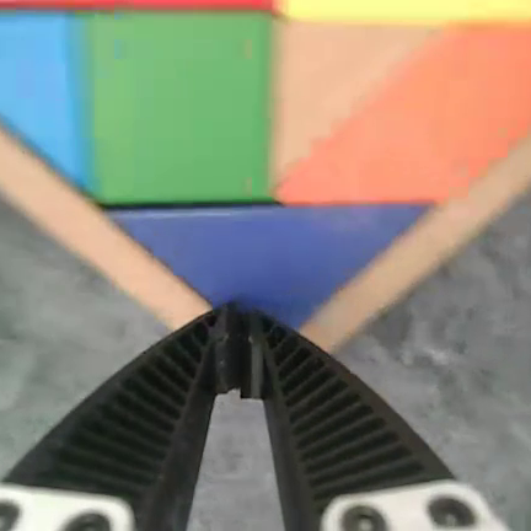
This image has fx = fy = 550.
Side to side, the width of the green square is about 3.5 cm.
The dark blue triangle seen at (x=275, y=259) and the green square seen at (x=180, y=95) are 4.0 cm apart.
